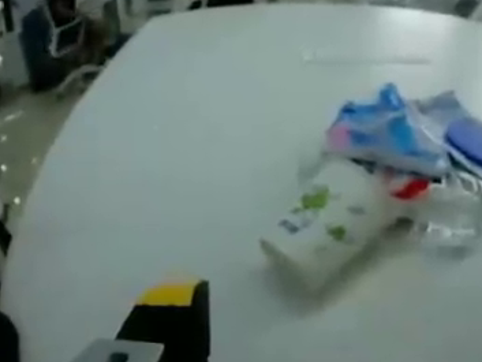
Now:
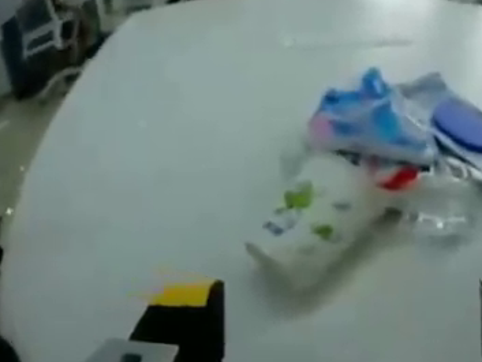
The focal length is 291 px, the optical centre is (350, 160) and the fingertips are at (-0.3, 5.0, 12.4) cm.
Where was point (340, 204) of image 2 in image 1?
[354, 208]
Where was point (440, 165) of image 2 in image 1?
[451, 178]
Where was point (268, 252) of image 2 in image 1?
[282, 249]
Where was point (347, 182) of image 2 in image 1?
[362, 188]
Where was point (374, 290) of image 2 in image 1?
[382, 294]
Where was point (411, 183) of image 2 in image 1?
[423, 194]
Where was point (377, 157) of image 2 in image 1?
[392, 168]
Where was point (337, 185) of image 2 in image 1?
[353, 190]
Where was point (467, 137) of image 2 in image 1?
[479, 154]
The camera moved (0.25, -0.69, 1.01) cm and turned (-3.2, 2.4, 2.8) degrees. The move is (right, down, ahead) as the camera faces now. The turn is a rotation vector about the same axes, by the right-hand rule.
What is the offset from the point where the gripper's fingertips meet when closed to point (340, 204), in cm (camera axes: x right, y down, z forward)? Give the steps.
Same point in image 1: (354, 208)
Lens distortion: small
With the camera's turn undone = (354, 208) rotated by (3.2, -2.4, -2.8) degrees = (344, 191)
Shift in y = 191 − 204 = -13 px
Pixels from centre = 191 − 160 = 31 px
Depth = (focal length × move down − pixels from centre × move ahead) / shift = (291 × (-0.69) − 31 × 1.01) / (-13) = (-200.79 − 31.31) / (-13) = -232.1 / (-13) = 17.9 cm
Right of the camera = (x − centre x) × depth / focal length = (340 − 350) × 17.9 / 291 = -0.6 cm
Down from the camera = (y − centre y) × depth / focal length = (204 − 160) × 17.9 / 291 = 2.7 cm
From the fingertips = (right, down, depth) − fingertips = (-0.6, 2.7, 17.9) − (-0.3, 5.0, 12.4) = (-0.3, -2.3, 5.5) cm
Would closing now pinch that exact spot? no
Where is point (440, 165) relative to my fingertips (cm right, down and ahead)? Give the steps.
Same point in image 1: (451, 178)
Lens distortion: small
With the camera's turn undone = (451, 178) rotated by (3.2, -2.4, -2.8) degrees = (438, 157)
Shift in y = 157 − 165 = -8 px, too small to triangulate
Depth ≈ 23.1 cm
Right of the camera ≈ 7.4 cm
Down from the camera ≈ 0.5 cm
From the fingertips = (right, down, depth) − fingertips = (7.4, 0.5, 23.1) − (-0.3, 5.0, 12.4) = (7.7, -4.5, 10.7) cm
Would closing now pinch that exact spot? no
